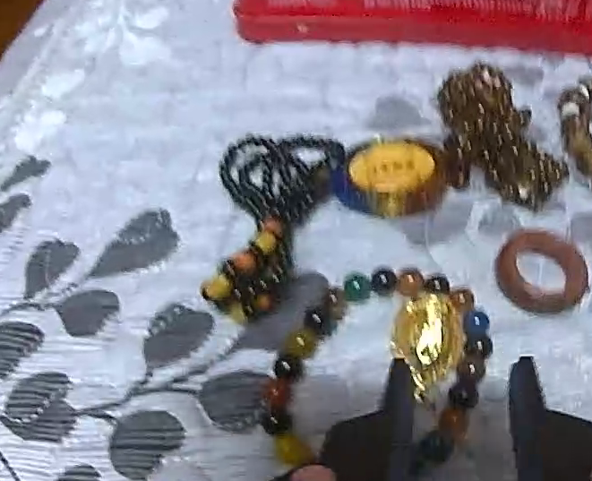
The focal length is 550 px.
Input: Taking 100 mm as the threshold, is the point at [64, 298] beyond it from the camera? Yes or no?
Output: Yes.
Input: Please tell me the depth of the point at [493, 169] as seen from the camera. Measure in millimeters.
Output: 183 mm.
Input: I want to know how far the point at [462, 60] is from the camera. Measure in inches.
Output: 9.4 in.
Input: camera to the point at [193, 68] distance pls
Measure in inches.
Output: 9.5 in.
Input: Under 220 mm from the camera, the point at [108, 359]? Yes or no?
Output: Yes.
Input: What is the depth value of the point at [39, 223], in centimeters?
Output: 18.6 cm.
